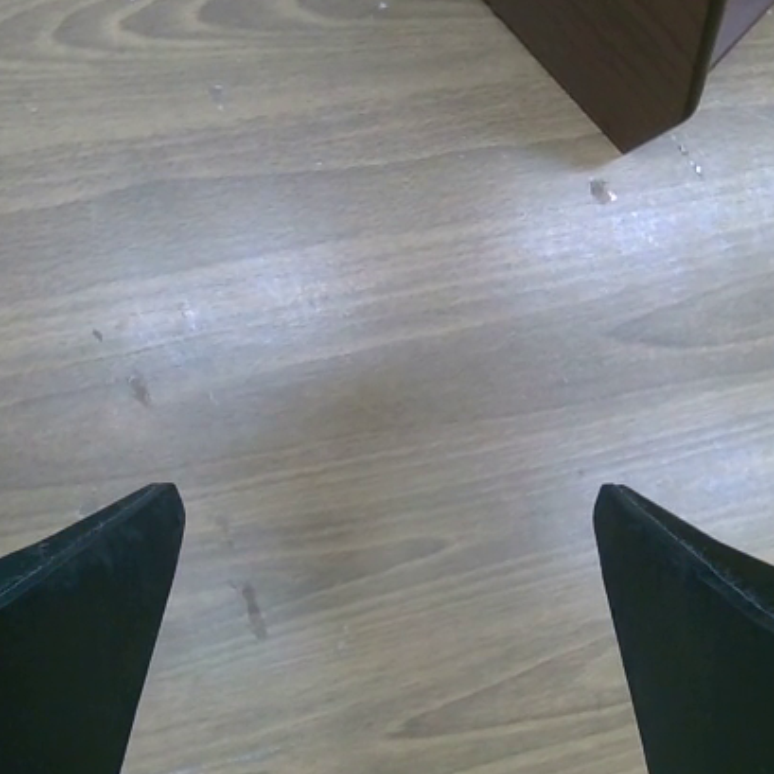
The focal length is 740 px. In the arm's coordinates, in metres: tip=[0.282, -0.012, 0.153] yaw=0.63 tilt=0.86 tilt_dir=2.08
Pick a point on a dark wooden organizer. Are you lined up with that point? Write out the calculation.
Dark wooden organizer: at (629, 25)
Going straight down, the gripper lands at: (353, 449)
Error right in the image ≈ 0.083 m
Error up in the image ≈ 0.135 m
Image right, in the arm's axes = (cos(yaw), sin(yaw)) = (cos(0.63), sin(0.63)) = (0.808, 0.589)
Image up, in the arm's axes = (-sin(yaw), cos(yaw)) = (-0.589, 0.808)
Move = error right × image right + error up × image up = 0.083 × (0.808, 0.589) + 0.135 × (-0.589, 0.808) = (-0.012, 0.158) m
Goal = tip + move = (0.282, -0.012) + (-0.012, 0.158) = (0.270, 0.146) m
Length of the move = √((-0.012)² + 0.158²) = 0.158 m
Lined up (within 0.02 m)? 0.158 ≥ 0.02, so no
